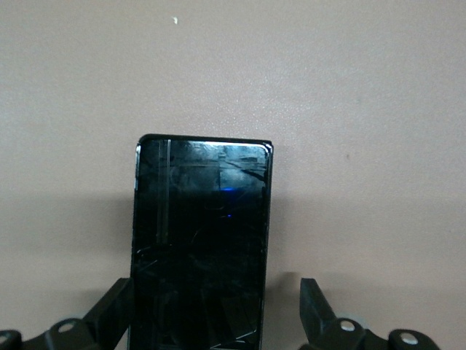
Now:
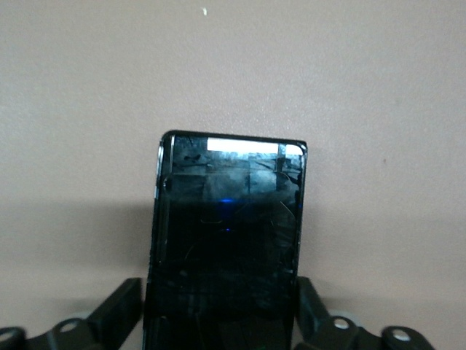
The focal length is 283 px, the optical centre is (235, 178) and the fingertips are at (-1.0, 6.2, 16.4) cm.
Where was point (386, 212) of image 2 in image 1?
[350, 204]
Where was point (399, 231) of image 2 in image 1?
[362, 221]
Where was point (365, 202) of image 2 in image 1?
[330, 195]
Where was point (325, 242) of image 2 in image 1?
[294, 232]
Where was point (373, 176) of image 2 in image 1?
[338, 171]
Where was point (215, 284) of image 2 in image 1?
[192, 274]
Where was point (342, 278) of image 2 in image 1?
[310, 265]
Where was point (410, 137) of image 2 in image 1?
[371, 133]
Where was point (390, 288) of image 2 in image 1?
[355, 273]
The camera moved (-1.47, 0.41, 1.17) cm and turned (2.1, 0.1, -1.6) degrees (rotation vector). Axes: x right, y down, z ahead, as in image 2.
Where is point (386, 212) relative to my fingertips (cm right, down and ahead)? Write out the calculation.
Same point in image 1: (350, 204)
Lens distortion: small
With the camera's turn undone = (350, 204) rotated by (-2.1, -0.1, 1.6) degrees = (349, 218)
Parallax in x = 349 - 386 = -37 px
Pixels from centre = 349 - 235 = 114 px
Depth = (focal length · move right - pixels from centre · move ahead) / parallax = (283 · (-1.47) - 114 · 1.17) / (-37) = (-416.01 - 133.38) / (-37) = -549.39 / (-37) = 14.8 cm
Right of the camera = (x - centre x) · depth / focal length = (386 - 235) · 14.8 / 283 = 7.9 cm
Down from the camera = (y - centre y) · depth / focal length = (212 - 178) · 14.8 / 283 = 1.8 cm
Offset = (right, down, depth) - fingertips = (7.9, 1.8, 14.8) - (-1.0, 6.2, 16.4) = (8.9, -4.4, -1.6) cm
Would the fingertips close on that exact spot? no
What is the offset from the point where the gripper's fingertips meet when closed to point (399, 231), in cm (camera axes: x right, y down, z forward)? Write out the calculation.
Same point in image 1: (362, 221)
Lens distortion: small
With the camera's turn undone = (362, 221) rotated by (-2.1, -0.1, 1.6) degrees = (361, 235)
Parallax in x = 361 - 399 = -38 px
Pixels from centre = 361 - 235 = 126 px
Depth = (focal length · move right - pixels from centre · move ahead) / parallax = (283 · (-1.47) - 126 · 1.17) / (-38) = (-416.01 - 147.42) / (-38) = -563.43 / (-38) = 14.8 cm
Right of the camera = (x - centre x) · depth / focal length = (399 - 235) · 14.8 / 283 = 8.6 cm
Down from the camera = (y - centre y) · depth / focal length = (231 - 178) · 14.8 / 283 = 2.8 cm
Offset = (right, down, depth) - fingertips = (8.6, 2.8, 14.8) - (-1.0, 6.2, 16.4) = (9.6, -3.4, -1.6) cm
Would the fingertips close on that exact spot? no
